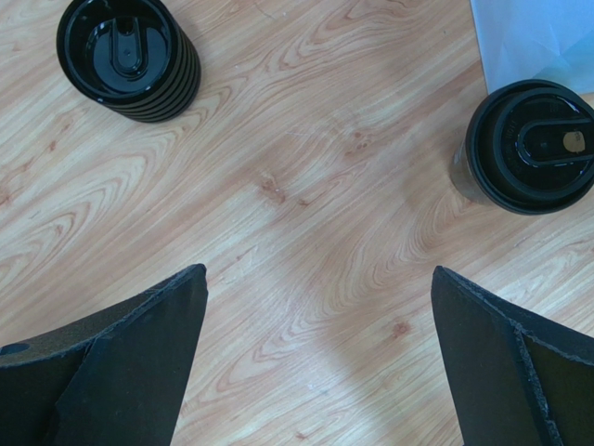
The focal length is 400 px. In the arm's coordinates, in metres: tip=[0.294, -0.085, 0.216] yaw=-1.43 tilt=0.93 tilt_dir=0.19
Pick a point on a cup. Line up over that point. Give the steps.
Cup: at (527, 162)
Where the gripper would land: (332, 259)
Error right in the picture ≈ 0.126 m
Error up in the picture ≈ 0.066 m
Picture right, in the arm's axes = (cos(yaw), sin(yaw)) = (cos(-1.43), sin(-1.43)) = (0.140, -0.990)
Picture up, in the arm's axes = (-sin(yaw), cos(yaw)) = (0.990, 0.140)
Move = error right · picture right + error up · picture up = 0.126 · (0.140, -0.990) + 0.066 · (0.990, 0.140) = (0.083, -0.116) m
Goal = tip + move = (0.294, -0.085) + (0.083, -0.116) = (0.377, -0.201) m
Distance to move = √(0.083² + (-0.116)²) = 0.143 m
Lined up already (within 0.02 m)? 0.143 ≥ 0.02, so no
